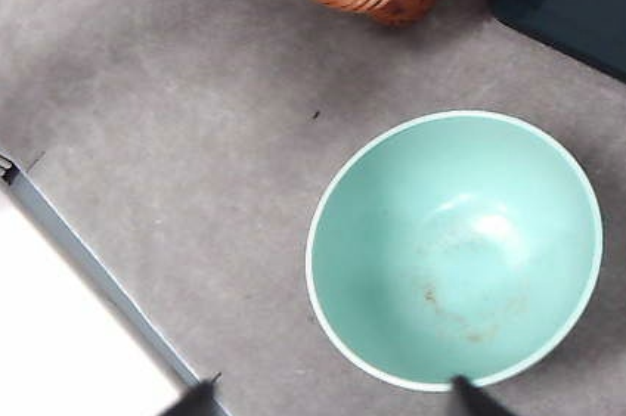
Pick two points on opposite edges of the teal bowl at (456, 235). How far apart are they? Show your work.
True size ≈ 12.0 cm
Edge pixels: (307, 250), (601, 250)
Size in the image = 601 - 307 = 294 px
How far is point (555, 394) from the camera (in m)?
0.285
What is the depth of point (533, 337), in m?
0.283
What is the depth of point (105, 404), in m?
0.367
